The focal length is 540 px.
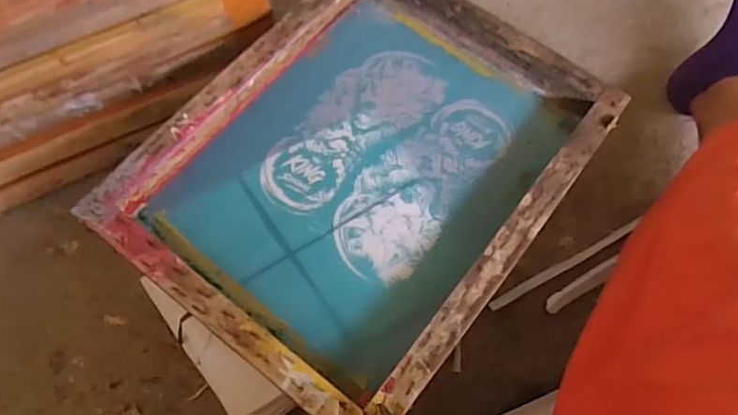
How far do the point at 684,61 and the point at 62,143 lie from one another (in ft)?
2.571

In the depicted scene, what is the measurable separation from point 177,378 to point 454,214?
0.369m

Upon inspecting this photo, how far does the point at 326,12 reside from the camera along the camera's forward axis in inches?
24.45

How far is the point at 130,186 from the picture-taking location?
512mm

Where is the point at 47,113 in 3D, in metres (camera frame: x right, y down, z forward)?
(-0.351, -0.102, 0.588)

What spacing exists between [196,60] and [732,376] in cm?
60.7

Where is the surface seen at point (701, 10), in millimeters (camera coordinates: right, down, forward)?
(465, -274, 788)

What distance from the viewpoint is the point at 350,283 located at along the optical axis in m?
0.523

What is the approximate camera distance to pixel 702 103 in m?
0.689

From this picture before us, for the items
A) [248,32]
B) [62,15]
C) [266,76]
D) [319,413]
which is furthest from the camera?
[248,32]

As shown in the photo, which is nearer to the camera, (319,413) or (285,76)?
(319,413)

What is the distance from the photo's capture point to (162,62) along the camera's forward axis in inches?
24.03

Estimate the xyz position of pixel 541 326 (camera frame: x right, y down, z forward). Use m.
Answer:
(0.199, 0.139, 0.625)

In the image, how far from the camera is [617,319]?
505 mm

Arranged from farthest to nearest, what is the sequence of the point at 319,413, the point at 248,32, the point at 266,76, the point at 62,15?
the point at 248,32
the point at 266,76
the point at 62,15
the point at 319,413

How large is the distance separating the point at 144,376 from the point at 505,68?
544 millimetres

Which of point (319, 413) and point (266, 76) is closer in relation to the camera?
point (319, 413)

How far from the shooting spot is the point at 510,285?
0.655 metres

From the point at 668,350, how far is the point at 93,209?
521 mm

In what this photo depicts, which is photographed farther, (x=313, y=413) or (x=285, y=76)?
(x=285, y=76)

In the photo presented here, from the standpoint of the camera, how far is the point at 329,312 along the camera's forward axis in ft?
1.687

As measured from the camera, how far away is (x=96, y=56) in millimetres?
555

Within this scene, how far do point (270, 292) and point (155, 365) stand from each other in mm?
211
